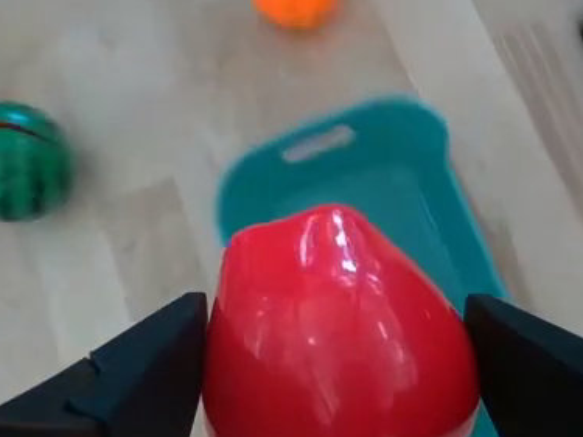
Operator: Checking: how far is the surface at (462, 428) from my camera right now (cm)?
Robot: I'd say 9 cm.
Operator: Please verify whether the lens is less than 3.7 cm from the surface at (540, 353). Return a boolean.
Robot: False
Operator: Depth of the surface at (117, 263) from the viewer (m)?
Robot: I'd estimate 0.27 m.
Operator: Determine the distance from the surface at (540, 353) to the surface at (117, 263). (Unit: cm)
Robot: Around 24 cm, point to point.
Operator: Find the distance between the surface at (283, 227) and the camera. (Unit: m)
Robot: 0.10 m or so.
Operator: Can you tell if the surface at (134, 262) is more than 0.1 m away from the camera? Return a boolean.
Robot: True
